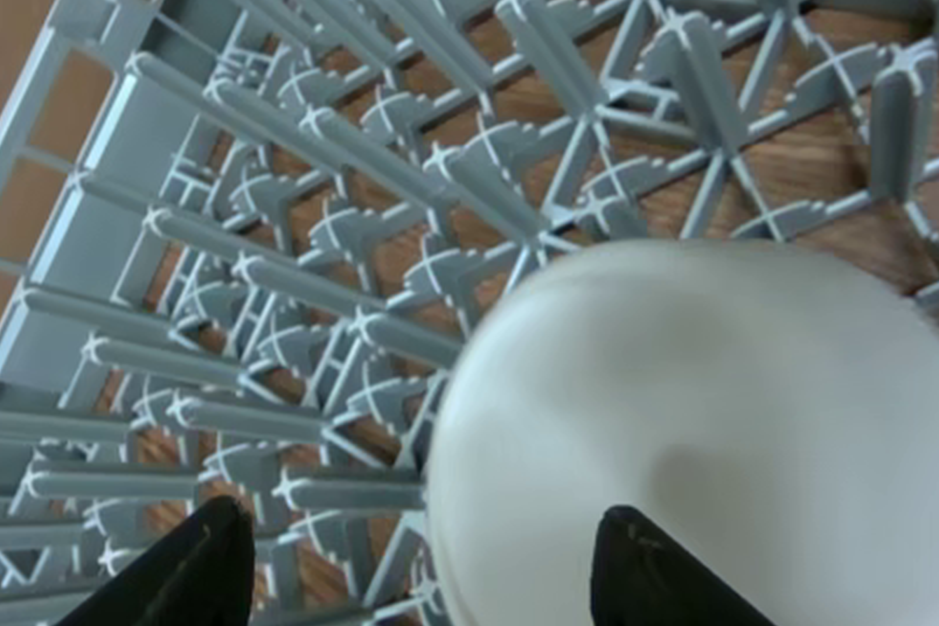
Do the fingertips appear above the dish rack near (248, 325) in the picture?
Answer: No.
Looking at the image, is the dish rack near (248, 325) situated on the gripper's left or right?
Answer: Left.
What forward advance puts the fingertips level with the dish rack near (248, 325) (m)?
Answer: ~0.219 m.
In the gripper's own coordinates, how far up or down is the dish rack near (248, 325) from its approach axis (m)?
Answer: Down 0.098 m.
